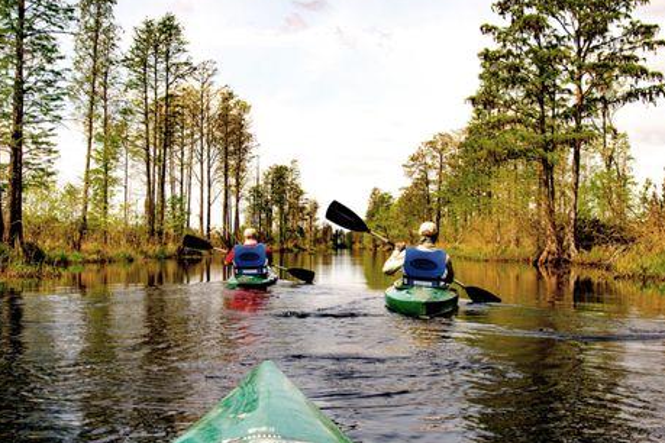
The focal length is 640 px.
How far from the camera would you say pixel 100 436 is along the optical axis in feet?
16.9

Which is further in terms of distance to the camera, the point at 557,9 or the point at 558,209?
the point at 558,209

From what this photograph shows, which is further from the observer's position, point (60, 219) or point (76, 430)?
point (60, 219)

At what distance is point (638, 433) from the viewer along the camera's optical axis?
17.4 ft

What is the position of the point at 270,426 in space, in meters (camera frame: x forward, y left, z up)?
(3.13, 0.30, -0.99)

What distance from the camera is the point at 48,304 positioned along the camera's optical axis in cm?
1329

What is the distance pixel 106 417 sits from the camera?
223 inches

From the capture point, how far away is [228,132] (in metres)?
50.5

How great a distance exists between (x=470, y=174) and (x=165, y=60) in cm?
2741

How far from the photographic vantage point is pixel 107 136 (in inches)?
1400

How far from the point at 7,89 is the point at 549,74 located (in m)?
22.2

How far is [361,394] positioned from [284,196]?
71.4 meters

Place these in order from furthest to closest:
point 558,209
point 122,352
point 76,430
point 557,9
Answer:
point 558,209 → point 557,9 → point 122,352 → point 76,430

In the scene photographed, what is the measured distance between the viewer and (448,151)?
2653 inches

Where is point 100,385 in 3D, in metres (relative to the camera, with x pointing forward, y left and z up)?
(6.80, 2.44, -1.73)

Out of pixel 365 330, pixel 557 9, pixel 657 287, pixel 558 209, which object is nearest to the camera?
pixel 365 330

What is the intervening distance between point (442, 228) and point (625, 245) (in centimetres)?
3941

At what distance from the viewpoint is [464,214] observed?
63923mm

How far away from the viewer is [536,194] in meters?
37.8

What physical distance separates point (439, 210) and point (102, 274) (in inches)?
1876

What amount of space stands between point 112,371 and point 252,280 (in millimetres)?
9358

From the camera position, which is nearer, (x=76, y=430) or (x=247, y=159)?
(x=76, y=430)

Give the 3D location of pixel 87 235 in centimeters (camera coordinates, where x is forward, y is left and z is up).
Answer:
(3264, 1239, -70)
